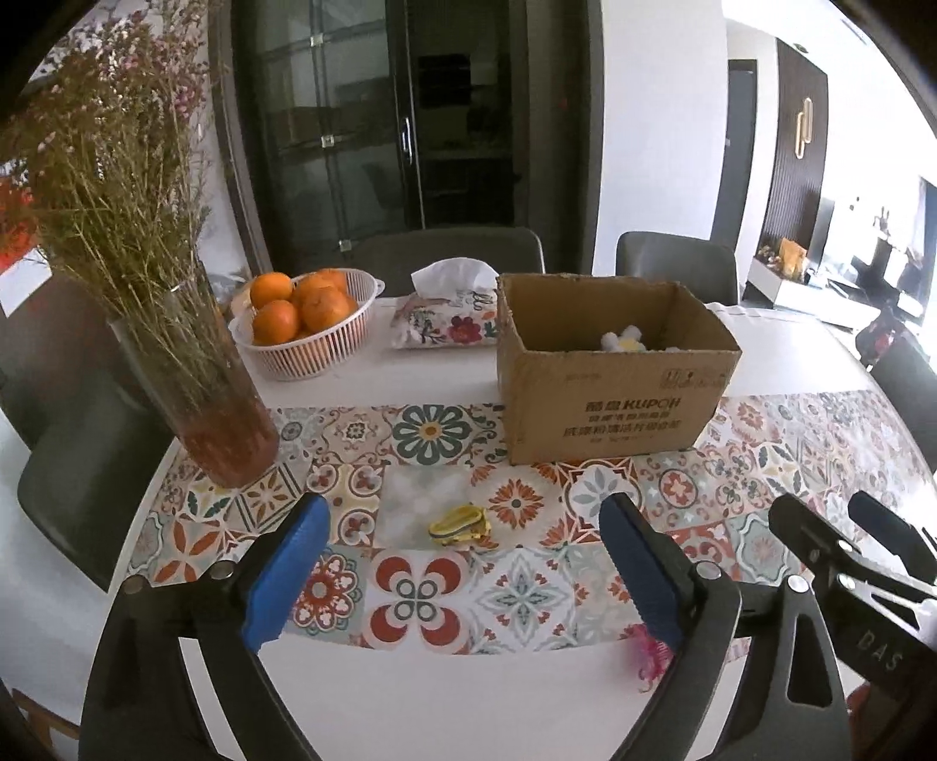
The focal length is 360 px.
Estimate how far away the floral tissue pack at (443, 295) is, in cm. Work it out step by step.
Physical span ~ 13.1 cm
Opposite edges: (442, 260), (446, 347)
Span in pixels = sqrt((446 - 442)**2 + (347 - 260)**2) = 87 px
Depth = focal length * physical span / span in pixels = 360 * 13.1 / 87 = 54.2 cm
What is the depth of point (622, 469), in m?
0.37
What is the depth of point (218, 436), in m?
0.33
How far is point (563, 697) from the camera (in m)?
0.21
